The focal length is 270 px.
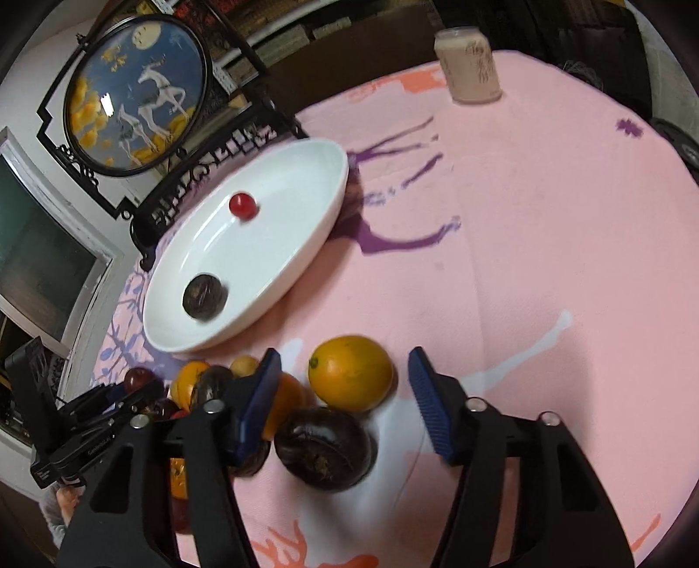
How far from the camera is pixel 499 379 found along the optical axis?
0.10 meters

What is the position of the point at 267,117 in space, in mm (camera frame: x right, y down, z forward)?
(-133, -284, 378)

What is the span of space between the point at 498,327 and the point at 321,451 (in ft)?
0.31

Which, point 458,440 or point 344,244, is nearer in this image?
point 458,440

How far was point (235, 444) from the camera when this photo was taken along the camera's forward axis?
0.06 m

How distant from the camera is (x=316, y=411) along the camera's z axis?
10.0 centimetres

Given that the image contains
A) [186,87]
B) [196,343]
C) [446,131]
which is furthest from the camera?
[186,87]

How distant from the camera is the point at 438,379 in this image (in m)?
0.09

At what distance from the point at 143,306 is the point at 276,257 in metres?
0.30

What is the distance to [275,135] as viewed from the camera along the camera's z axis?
16.02 inches

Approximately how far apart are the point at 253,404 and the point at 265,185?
28.1 cm

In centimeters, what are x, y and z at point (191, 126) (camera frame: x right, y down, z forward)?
(-26.0, -26.8, 34.0)

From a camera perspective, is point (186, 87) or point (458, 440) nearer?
point (458, 440)

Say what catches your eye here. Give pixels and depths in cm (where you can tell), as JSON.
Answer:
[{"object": "dark wrinkled fruit", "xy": [323, 450], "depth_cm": 9.1}, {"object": "drink can", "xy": [470, 64]}, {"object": "plate", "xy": [306, 245], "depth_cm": 15.2}]

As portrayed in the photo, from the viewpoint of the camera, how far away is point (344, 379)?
0.10m

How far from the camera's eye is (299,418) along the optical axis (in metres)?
0.10

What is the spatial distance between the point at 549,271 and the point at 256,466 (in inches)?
7.41

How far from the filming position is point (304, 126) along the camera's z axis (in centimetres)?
40.7
